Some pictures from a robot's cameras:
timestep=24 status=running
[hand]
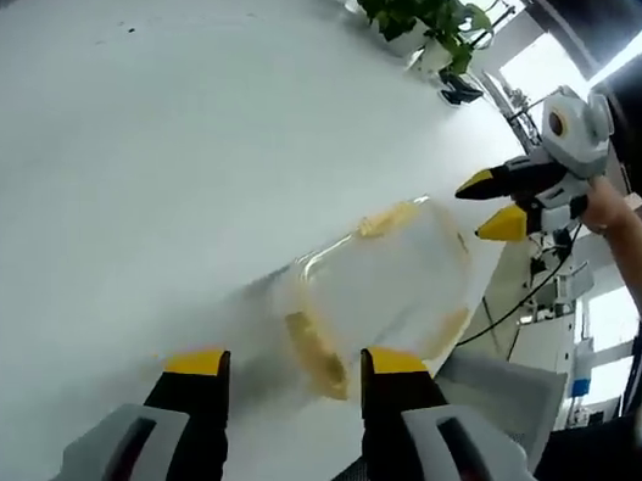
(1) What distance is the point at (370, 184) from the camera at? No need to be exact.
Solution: Close to 30 centimeters.
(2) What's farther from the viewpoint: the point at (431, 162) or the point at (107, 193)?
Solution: Probably the point at (431, 162).
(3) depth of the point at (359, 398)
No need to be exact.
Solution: The depth is 21 centimeters.
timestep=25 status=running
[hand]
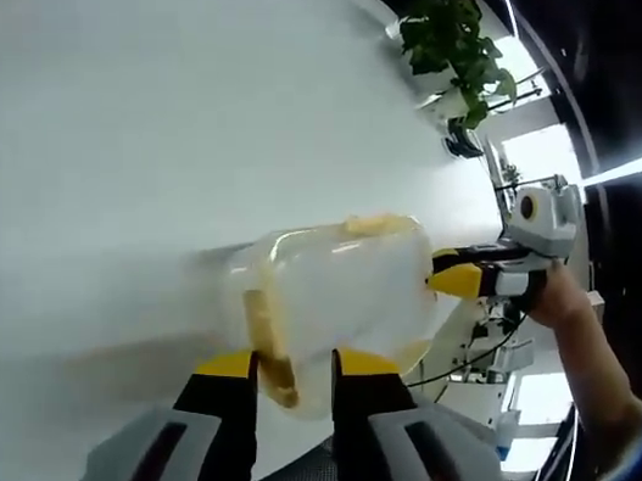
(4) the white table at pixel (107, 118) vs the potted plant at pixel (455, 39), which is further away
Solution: The potted plant is further away.
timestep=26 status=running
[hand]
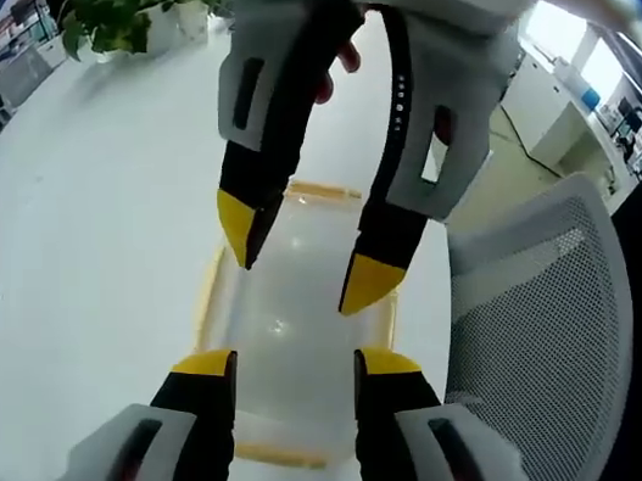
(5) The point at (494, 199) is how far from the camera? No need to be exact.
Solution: Roughly 138 centimeters.
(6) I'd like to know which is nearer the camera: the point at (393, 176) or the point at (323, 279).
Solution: Closer: the point at (393, 176)
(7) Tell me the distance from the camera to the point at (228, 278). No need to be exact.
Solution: Depth: 22 centimeters.
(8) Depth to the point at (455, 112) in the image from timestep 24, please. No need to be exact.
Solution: I'd say 57 centimeters.
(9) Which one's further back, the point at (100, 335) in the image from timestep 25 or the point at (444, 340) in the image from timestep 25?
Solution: The point at (444, 340) in the image from timestep 25.
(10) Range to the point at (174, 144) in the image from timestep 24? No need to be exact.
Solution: It's about 19 centimeters away.
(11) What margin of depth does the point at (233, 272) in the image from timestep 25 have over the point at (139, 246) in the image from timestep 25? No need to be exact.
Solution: Roughly 4 centimeters farther from the camera.
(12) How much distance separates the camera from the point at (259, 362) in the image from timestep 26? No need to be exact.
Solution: Its depth is about 19 centimeters.
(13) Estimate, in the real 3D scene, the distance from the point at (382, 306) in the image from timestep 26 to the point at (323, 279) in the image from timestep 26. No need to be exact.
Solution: Estimated: 6 centimeters.
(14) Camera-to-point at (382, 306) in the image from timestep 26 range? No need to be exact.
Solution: About 22 centimeters.
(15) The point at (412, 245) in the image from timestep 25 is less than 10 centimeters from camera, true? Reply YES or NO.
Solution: NO
